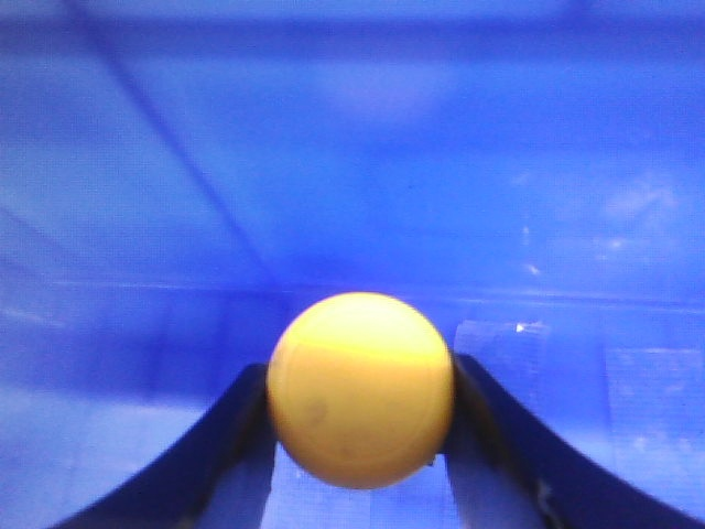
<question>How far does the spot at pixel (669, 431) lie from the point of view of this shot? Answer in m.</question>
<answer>About 0.160 meters.</answer>
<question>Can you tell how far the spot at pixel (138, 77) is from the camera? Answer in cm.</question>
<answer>About 8.6 centimeters.</answer>
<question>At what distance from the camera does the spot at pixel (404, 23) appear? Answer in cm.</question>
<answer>About 7.1 centimeters.</answer>
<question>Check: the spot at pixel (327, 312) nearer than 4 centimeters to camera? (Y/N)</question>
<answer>N.</answer>
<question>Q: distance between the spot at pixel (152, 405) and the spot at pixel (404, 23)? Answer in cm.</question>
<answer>About 14.9 centimeters.</answer>
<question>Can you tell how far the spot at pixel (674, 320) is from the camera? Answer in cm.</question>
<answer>About 17.0 centimeters.</answer>
